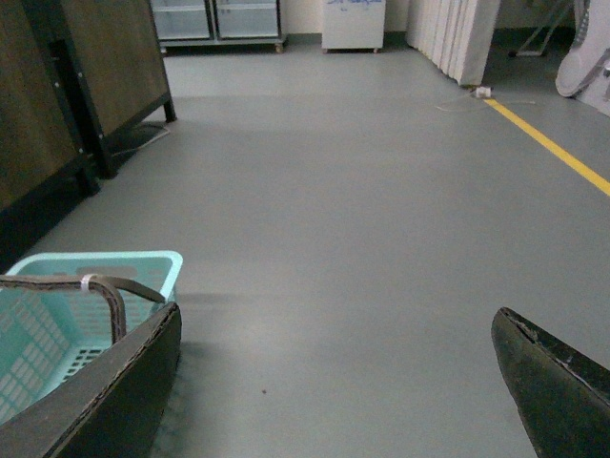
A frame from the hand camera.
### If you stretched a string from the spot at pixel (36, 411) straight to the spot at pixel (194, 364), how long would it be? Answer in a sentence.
The actual distance between the spot at pixel (36, 411) and the spot at pixel (194, 364) is close to 70.7 cm.

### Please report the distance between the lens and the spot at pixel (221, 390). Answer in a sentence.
The spot at pixel (221, 390) lies at roughly 66.4 cm from the camera.

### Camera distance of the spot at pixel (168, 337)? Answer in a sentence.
Along the camera's viewing axis, the spot at pixel (168, 337) is 8.9 cm out.

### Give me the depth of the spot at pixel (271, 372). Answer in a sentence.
The distance between the lens and the spot at pixel (271, 372) is 69.1 cm.

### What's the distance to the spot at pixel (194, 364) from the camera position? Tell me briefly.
The depth of the spot at pixel (194, 364) is 71.5 cm.

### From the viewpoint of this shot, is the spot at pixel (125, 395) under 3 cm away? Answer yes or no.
no

